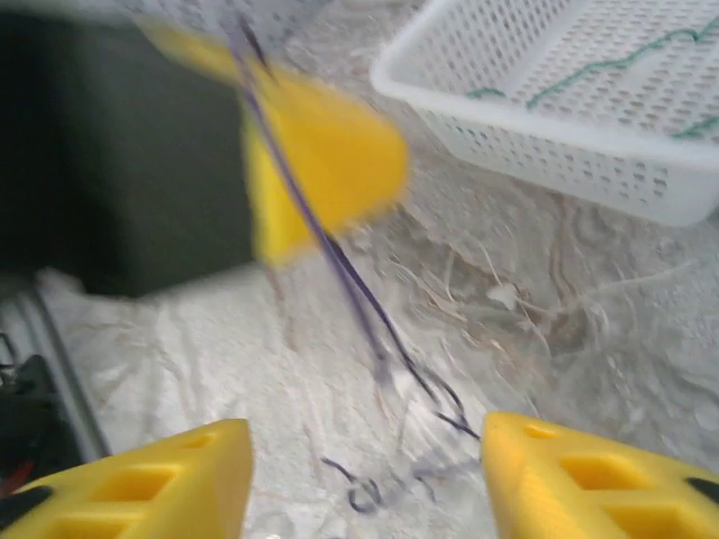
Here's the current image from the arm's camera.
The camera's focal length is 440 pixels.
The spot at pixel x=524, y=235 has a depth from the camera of 323 mm.
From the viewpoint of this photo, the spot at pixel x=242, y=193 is 88 mm away.
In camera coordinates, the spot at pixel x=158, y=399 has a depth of 376 mm.
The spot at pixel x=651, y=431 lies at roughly 229 mm from the camera.
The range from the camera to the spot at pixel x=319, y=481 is 283 mm.
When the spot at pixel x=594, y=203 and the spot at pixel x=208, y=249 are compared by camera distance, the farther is the spot at pixel x=594, y=203.
